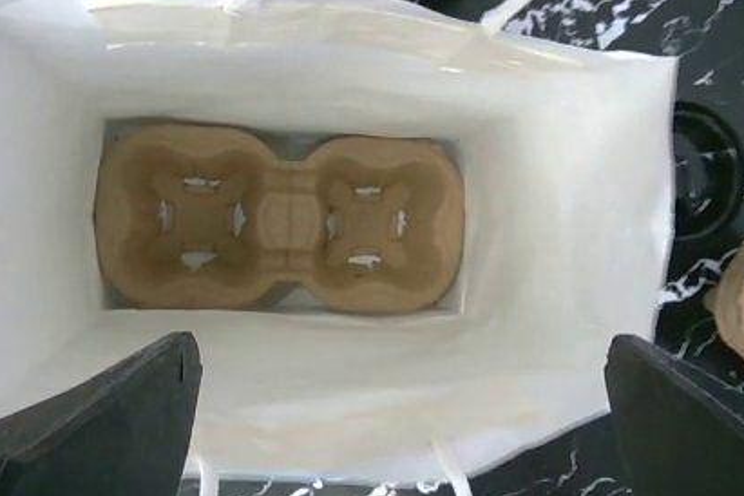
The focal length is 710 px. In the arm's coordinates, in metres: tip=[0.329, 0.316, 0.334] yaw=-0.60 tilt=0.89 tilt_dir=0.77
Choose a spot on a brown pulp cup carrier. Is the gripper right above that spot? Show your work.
Brown pulp cup carrier: pixel (207, 219)
Going straight down, the gripper lands at: (293, 284)
Gap right in the picture ≈ -0.052 m
Gap up in the picture ≈ 0.040 m
Picture right, in the arm's axes = (cos(yaw), sin(yaw)) = (cos(-0.60), sin(-0.60)) = (0.825, -0.565)
Picture up, in the arm's axes = (-sin(yaw), cos(yaw)) = (0.565, 0.825)
Move = gap right × picture right + gap up × picture up = -0.052 × (0.825, -0.565) + 0.040 × (0.565, 0.825) = (-0.020, 0.062) m
Goal = tip + move = (0.329, 0.316) + (-0.020, 0.062) = (0.309, 0.378) m
Length of the move = √((-0.020)² + 0.062²) = 0.065 m
Lined up (within 0.02 m)? 0.065 ≥ 0.02, so no
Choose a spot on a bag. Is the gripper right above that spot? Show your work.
Bag: pixel (348, 71)
Going straight down, the gripper lands at: (293, 284)
Gap right in the picture ≈ 0.011 m
Gap up in the picture ≈ 0.091 m
Picture right, in the arm's axes = (cos(yaw), sin(yaw)) = (cos(-0.60), sin(-0.60)) = (0.825, -0.565)
Picture up, in the arm's axes = (-sin(yaw), cos(yaw)) = (0.565, 0.825)
Move = gap right × picture right + gap up × picture up = 0.011 × (0.825, -0.565) + 0.091 × (0.565, 0.825) = (0.060, 0.069) m
Goal = tip + move = (0.329, 0.316) + (0.060, 0.069) = (0.389, 0.385) m
Length of the move = √(0.060² + 0.069²) = 0.091 m
Lined up (within 0.02 m)? 0.091 ≥ 0.02, so no
